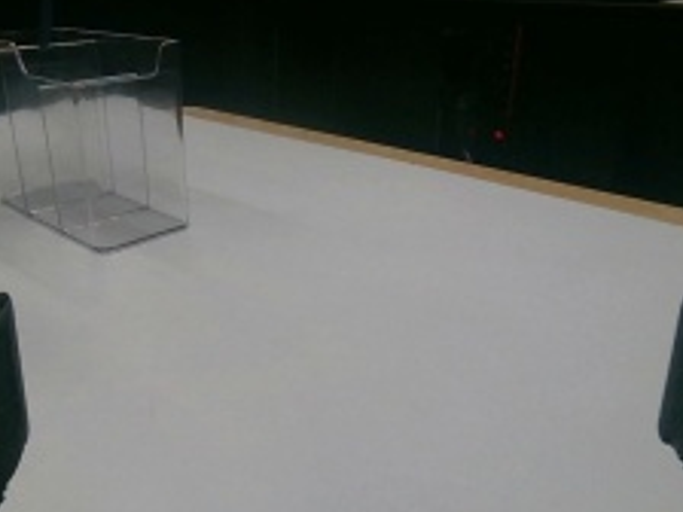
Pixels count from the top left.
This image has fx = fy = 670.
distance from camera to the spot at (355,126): 1.78 m
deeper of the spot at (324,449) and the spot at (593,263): the spot at (593,263)
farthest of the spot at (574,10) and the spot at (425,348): the spot at (574,10)
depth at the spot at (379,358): 0.26 m
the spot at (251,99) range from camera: 1.65 m
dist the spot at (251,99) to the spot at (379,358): 1.48 m
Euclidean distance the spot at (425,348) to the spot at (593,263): 0.13 m
